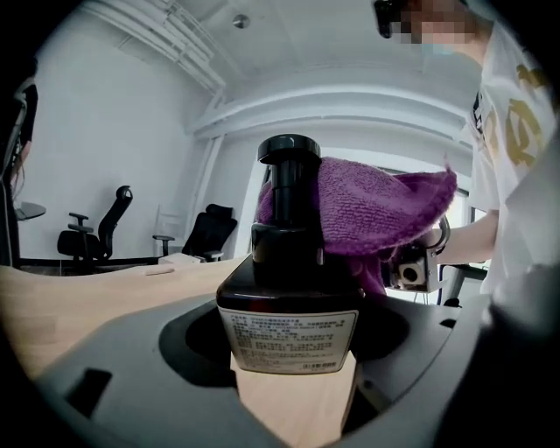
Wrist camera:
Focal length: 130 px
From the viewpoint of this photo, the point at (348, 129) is 1.0 m away.
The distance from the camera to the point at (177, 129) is 1.3 m.
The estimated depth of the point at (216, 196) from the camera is 1.7 m.
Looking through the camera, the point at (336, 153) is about 1.2 m away.
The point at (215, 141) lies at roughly 1.5 m from the camera.
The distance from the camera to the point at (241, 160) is 1.5 m.
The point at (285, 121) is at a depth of 1.2 m.
